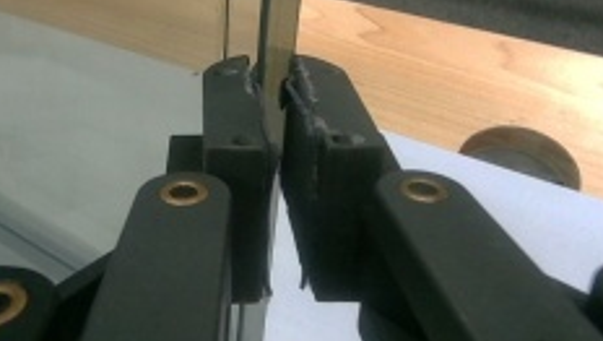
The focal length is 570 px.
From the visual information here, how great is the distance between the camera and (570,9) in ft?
4.449

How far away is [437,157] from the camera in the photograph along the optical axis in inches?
9.60

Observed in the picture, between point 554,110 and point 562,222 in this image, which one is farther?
point 554,110

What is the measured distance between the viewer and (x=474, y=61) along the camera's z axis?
0.304 metres

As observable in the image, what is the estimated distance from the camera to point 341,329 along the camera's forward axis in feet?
0.673

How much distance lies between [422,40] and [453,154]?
9.6cm

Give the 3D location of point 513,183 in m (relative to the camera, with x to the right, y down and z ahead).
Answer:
(0.082, 0.004, 0.235)

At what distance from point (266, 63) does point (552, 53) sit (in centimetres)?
24.2

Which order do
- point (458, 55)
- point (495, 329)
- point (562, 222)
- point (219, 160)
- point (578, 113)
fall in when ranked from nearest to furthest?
point (495, 329), point (219, 160), point (562, 222), point (578, 113), point (458, 55)

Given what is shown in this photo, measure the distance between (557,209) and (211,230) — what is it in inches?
7.64

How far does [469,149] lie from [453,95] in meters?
0.033

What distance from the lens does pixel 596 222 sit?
22.4cm

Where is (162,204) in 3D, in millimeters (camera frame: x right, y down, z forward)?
(-17, 4, 68)

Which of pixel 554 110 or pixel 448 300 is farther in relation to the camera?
pixel 554 110

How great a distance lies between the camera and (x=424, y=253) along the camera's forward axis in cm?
6.5

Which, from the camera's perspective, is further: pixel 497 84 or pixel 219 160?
pixel 497 84

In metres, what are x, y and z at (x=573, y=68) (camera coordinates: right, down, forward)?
(0.134, -0.051, 0.297)

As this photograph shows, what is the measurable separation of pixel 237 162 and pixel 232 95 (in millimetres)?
19

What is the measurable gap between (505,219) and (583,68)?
11.7cm

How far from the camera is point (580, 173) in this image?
0.261 meters

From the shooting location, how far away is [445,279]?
0.062 metres

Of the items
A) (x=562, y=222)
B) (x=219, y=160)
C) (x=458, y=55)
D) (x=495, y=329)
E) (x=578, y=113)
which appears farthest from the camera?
(x=458, y=55)

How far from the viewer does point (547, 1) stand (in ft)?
4.507
